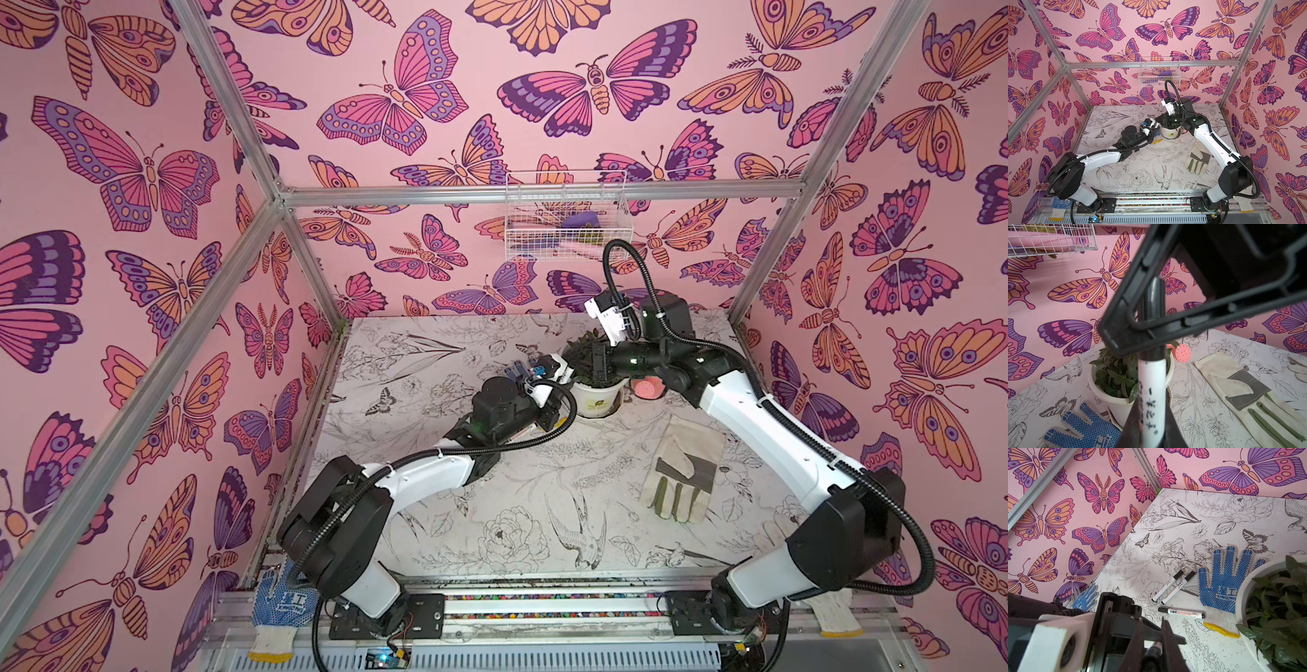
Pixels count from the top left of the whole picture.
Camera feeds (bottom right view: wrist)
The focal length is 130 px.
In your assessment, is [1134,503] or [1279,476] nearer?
[1279,476]

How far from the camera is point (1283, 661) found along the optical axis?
131 millimetres

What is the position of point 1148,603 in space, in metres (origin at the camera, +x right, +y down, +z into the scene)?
(-0.032, 0.139, 0.443)

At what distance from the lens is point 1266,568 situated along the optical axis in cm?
19.9

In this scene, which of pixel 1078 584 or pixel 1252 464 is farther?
pixel 1078 584

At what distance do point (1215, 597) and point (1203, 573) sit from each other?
7.2 centimetres

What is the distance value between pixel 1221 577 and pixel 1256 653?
20.6cm

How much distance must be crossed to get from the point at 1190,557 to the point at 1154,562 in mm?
146

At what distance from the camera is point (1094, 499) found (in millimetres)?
584

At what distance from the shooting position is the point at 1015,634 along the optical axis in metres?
0.071

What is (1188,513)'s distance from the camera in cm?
52.7

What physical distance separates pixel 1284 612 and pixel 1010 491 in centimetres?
77.3

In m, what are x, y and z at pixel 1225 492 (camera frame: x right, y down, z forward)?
(0.259, -0.243, 0.493)

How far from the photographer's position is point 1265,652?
0.526ft

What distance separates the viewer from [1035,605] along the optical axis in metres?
0.149

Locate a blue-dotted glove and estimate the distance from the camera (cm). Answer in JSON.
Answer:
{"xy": [1222, 584], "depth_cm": 34.9}

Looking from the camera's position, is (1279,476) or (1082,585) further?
(1082,585)

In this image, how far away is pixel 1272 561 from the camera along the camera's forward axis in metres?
0.198
